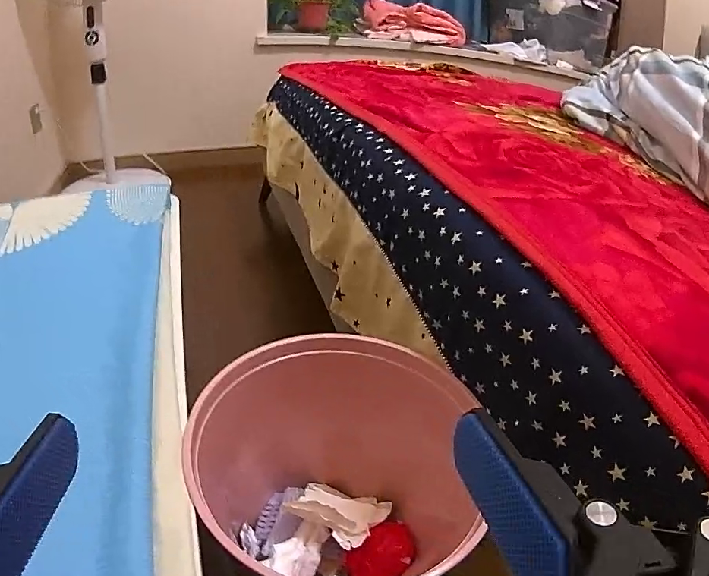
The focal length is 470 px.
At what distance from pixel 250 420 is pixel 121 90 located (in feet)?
4.78

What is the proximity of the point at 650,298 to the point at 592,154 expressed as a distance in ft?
1.36

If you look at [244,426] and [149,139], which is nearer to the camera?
[244,426]

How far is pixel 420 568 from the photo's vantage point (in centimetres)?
40.0

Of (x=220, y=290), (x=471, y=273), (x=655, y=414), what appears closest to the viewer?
(x=655, y=414)

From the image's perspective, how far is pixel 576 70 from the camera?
1947mm

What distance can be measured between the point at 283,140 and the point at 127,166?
91.7cm

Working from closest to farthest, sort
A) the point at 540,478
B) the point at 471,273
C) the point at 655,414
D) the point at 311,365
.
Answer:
the point at 540,478, the point at 655,414, the point at 471,273, the point at 311,365

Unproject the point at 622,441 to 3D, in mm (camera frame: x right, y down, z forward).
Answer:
(164, 88, 235)

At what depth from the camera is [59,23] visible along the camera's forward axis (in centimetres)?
116.9

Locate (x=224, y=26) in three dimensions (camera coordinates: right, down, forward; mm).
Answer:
(-417, -923, 1405)

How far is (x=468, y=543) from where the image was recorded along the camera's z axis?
10.84 inches

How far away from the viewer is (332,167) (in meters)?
0.69

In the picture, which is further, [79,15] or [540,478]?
[79,15]

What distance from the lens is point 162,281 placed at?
0.46 metres

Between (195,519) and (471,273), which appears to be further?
(471,273)

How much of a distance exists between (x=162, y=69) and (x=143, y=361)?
1427 millimetres

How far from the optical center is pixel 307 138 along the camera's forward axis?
816 millimetres

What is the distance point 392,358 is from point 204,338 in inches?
23.96

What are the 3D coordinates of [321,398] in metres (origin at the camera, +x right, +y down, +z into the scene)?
(-0.031, 0.110, 0.458)

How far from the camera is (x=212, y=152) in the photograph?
164.8cm

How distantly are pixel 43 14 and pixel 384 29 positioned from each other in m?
1.29

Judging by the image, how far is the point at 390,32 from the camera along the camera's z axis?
168.2 cm
